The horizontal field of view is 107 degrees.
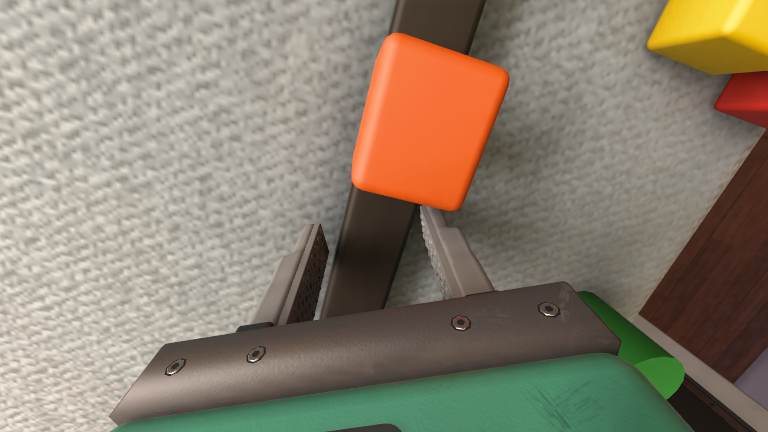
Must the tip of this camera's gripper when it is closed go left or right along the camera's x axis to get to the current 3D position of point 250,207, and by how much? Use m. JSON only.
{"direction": "left", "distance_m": 0.072}

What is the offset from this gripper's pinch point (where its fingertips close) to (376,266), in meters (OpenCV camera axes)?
(0.002, 0.021, 0.002)

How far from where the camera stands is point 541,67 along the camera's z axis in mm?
156

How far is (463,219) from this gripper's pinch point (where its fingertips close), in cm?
6.1

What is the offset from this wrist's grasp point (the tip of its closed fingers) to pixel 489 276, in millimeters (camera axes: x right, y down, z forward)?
(80, 35, 38)

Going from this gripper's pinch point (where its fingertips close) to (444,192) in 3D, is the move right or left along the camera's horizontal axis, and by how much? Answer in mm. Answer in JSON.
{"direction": "right", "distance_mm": 28}

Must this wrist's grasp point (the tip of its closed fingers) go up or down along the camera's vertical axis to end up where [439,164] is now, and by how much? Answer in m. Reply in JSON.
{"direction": "up", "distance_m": 0.025}

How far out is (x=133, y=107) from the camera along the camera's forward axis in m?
0.15

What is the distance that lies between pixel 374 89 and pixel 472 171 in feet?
0.14

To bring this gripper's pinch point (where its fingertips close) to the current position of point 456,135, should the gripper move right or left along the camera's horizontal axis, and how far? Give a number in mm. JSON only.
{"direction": "right", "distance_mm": 31}

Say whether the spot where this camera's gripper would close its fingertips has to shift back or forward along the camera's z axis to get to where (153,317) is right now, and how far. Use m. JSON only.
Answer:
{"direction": "forward", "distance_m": 0.026}

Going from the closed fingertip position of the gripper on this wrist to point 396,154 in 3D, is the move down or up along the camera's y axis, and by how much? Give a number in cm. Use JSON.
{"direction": "up", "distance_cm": 2.8}

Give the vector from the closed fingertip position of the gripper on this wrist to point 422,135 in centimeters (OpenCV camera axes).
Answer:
(1.9, -3.4, -6.8)

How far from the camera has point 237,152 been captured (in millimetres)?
158

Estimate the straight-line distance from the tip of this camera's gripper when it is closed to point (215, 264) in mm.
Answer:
103

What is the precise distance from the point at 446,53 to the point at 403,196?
4.7cm

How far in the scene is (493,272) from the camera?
0.20 meters

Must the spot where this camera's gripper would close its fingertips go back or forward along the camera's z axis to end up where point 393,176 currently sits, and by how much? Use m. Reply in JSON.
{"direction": "back", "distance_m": 0.064}

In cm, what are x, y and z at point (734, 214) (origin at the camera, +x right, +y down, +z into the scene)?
(138.8, -0.6, 114.4)

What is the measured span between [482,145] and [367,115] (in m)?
0.04
